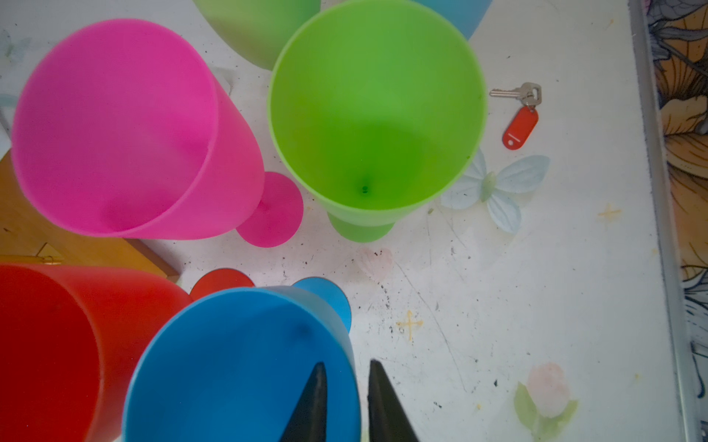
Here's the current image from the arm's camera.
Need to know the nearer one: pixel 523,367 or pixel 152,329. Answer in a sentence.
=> Pixel 152,329 is closer to the camera.
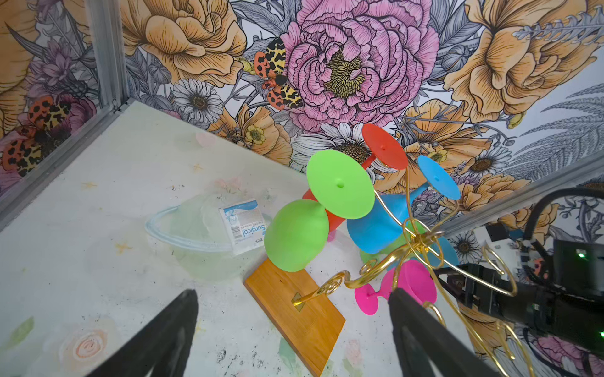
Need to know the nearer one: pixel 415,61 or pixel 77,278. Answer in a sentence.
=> Pixel 77,278 is closer to the camera.
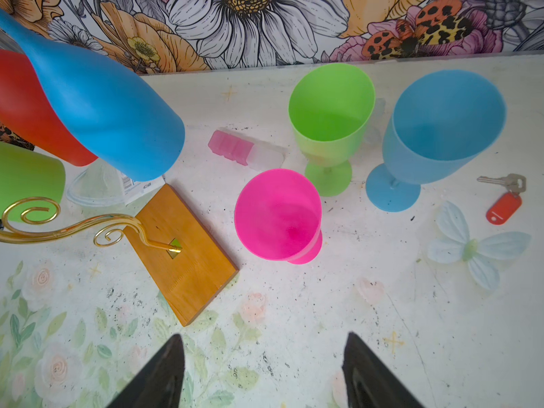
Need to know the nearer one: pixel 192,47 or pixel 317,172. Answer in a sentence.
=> Pixel 317,172 is closer to the camera.
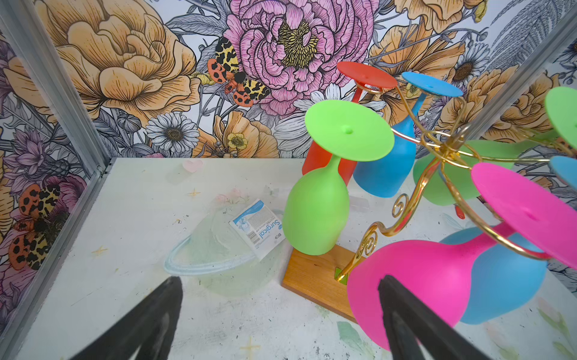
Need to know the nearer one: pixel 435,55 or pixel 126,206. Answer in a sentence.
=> Pixel 126,206 is closer to the camera.
